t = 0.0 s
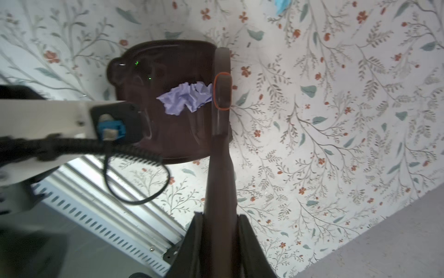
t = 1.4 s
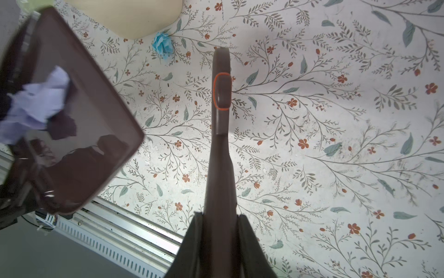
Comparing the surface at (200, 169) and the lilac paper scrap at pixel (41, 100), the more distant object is the surface at (200, 169).
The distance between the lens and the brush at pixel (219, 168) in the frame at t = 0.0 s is 114 mm.
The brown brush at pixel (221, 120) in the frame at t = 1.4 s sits 146 mm from the camera.
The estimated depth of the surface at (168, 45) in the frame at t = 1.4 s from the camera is 341 mm.
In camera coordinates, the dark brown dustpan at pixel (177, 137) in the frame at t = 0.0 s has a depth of 250 mm.
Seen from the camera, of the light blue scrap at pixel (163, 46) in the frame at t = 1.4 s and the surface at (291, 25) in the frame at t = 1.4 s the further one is the light blue scrap at pixel (163, 46) in the frame at t = 1.4 s.
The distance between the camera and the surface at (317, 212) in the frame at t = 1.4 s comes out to 288 mm.
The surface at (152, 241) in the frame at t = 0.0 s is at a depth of 341 mm.
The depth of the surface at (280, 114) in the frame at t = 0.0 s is 285 mm.
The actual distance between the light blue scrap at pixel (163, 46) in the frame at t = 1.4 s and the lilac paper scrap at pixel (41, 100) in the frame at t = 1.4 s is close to 260 mm.
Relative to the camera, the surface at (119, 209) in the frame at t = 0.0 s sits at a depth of 304 mm.
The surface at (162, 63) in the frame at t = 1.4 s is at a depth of 359 mm.
